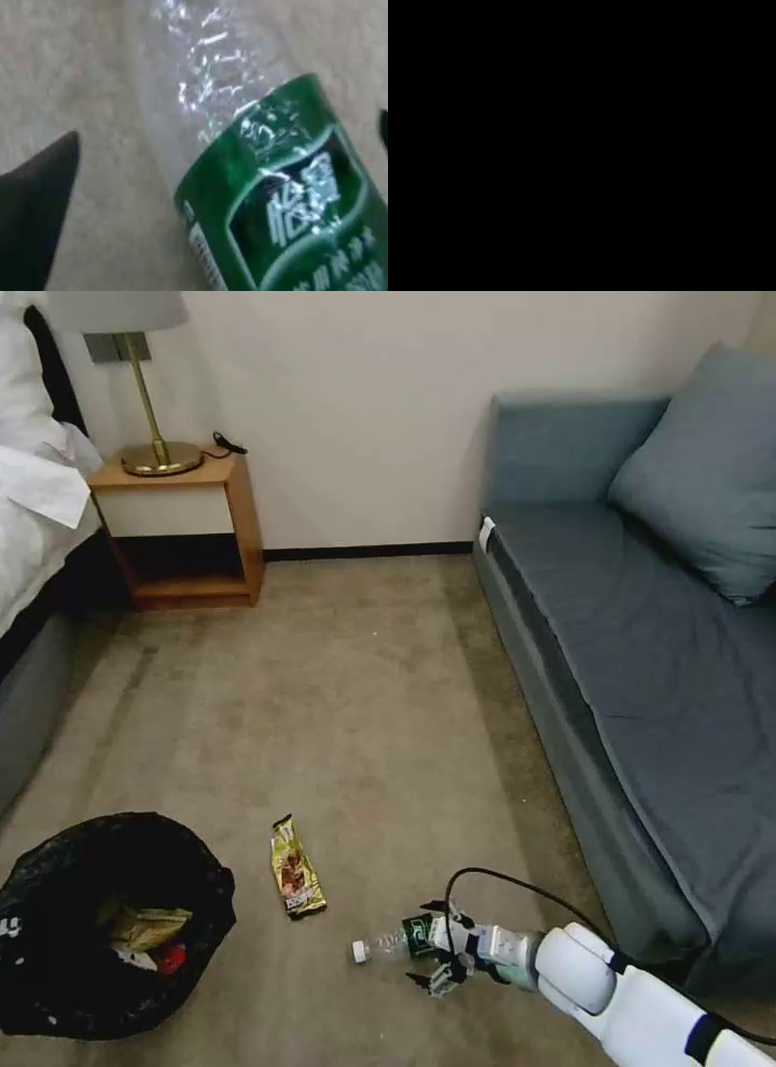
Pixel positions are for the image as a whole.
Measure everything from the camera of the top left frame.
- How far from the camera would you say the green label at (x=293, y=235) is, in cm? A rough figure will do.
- 11 cm.
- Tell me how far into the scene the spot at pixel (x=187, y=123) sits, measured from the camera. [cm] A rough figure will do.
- 13 cm.
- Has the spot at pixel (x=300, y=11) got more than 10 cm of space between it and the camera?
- Yes.
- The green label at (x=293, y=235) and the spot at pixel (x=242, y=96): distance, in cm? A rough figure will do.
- 3 cm.
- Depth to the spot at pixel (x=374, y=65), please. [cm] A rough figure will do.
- 20 cm.
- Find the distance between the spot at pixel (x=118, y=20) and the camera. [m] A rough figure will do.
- 0.18 m.
